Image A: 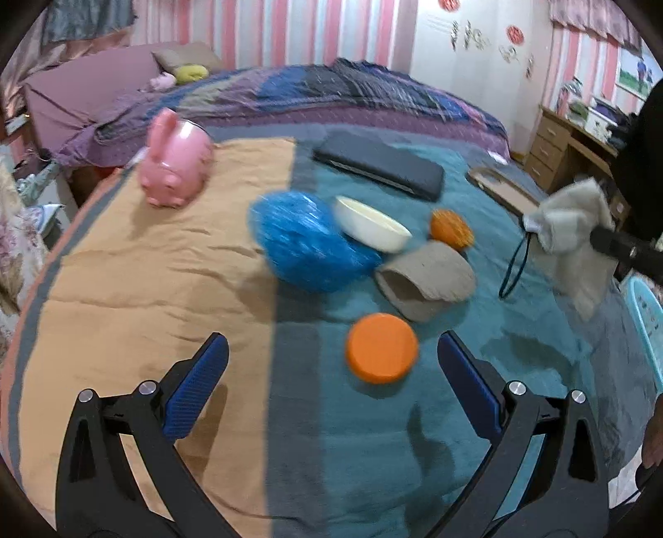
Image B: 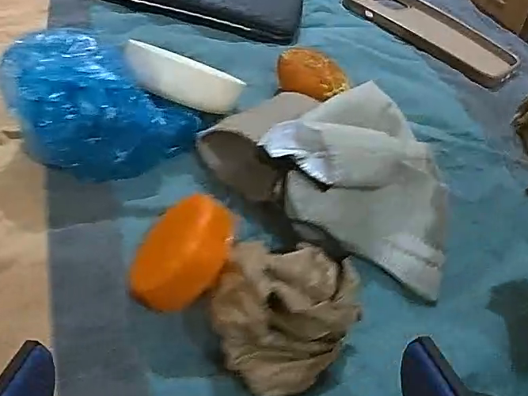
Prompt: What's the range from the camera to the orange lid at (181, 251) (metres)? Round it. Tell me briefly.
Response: I'd say 0.14 metres.

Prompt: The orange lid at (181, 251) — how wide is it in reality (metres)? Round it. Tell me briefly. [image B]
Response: Around 0.04 metres across.

